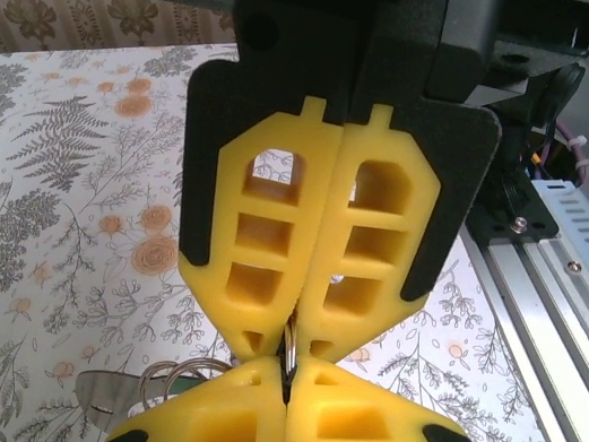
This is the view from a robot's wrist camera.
**How far is pixel <413, 364> from me, looking through this camera? Answer in mm. Roughly is fine. Return JSON.**
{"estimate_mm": 303}

**How far is pixel <286, 148> located from pixel <426, 180>? Answer in mm. Roughly is fine. Return JSON.**
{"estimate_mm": 25}

**Under 500 mm from the camera, pixel <118, 224>? Return JSON.**
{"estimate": true}

